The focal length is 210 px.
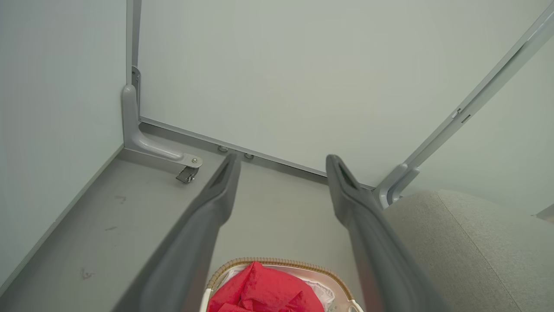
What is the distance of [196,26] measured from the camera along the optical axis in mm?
510

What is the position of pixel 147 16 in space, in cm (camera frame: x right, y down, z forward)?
(-31.4, -31.8, 49.2)

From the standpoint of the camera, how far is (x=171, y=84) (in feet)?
1.967

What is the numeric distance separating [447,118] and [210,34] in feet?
2.583

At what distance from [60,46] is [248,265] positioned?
1.474 feet

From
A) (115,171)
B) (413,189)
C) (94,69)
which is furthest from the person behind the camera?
(413,189)

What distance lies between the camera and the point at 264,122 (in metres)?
0.687

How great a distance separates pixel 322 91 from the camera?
2.053 feet

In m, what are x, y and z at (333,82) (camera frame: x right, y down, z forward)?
(0.161, -0.191, 0.610)

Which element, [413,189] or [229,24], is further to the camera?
[413,189]

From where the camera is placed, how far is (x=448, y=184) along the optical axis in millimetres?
892

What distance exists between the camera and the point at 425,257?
46.5 cm

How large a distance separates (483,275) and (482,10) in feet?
2.041

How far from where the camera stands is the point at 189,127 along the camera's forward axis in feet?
2.265

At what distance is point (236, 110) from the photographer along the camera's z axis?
656 mm

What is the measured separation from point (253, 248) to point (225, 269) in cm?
21.5

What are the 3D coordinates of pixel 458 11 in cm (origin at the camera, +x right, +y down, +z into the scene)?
(45.4, -34.5, 50.3)

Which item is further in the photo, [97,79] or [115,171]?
[115,171]

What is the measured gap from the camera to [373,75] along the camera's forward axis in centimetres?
60.0

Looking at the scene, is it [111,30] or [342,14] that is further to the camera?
[342,14]

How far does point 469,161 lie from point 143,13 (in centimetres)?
120.1

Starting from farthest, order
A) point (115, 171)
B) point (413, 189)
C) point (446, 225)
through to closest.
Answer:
1. point (413, 189)
2. point (115, 171)
3. point (446, 225)
